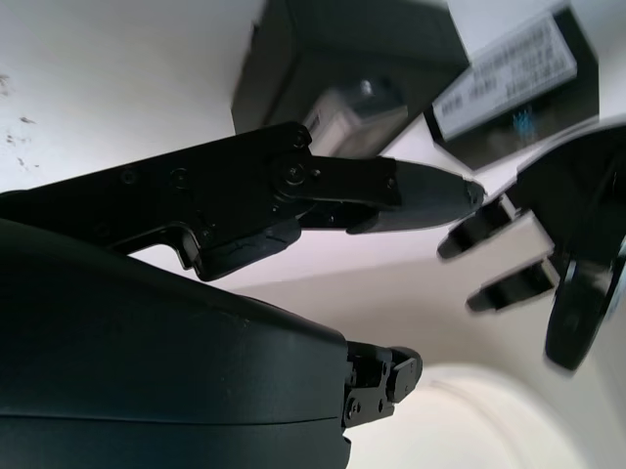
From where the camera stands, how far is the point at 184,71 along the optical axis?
0.615 ft

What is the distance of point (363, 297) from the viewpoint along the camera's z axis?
40.78 inches

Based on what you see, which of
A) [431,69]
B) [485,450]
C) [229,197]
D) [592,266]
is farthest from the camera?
[485,450]

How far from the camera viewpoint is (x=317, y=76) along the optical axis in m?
0.156

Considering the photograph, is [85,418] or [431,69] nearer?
[85,418]

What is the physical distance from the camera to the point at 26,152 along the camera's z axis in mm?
211

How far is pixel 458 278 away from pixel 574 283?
964mm

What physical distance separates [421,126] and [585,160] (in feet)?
0.388

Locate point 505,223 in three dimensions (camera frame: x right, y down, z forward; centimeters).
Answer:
(14.1, -0.9, 29.3)

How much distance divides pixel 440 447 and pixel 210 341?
113.2cm

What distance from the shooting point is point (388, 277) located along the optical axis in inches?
41.80

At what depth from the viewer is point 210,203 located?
80 mm

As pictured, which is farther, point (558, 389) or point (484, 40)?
point (558, 389)

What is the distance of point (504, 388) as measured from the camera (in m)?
1.009

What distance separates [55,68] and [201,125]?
0.078m

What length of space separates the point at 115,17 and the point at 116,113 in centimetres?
6.0

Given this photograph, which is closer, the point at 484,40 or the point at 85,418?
the point at 85,418

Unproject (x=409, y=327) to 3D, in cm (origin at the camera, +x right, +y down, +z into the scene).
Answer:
(24.8, 26.0, 108.1)

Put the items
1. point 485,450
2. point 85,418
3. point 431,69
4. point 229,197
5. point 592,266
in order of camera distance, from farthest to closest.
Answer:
point 485,450, point 592,266, point 431,69, point 229,197, point 85,418

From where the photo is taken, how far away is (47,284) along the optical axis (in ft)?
0.157

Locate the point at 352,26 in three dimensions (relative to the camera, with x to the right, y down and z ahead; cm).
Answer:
(1.3, -8.3, 15.3)

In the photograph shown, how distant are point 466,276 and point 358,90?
3.531 ft

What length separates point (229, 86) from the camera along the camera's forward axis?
0.673 ft
